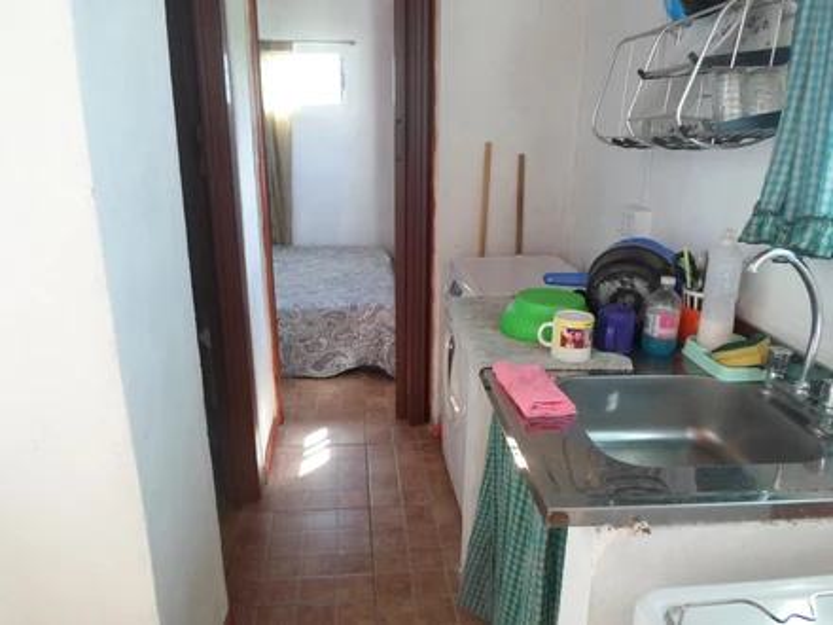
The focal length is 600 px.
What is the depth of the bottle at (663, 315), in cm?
126.4
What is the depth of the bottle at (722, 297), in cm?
127.5
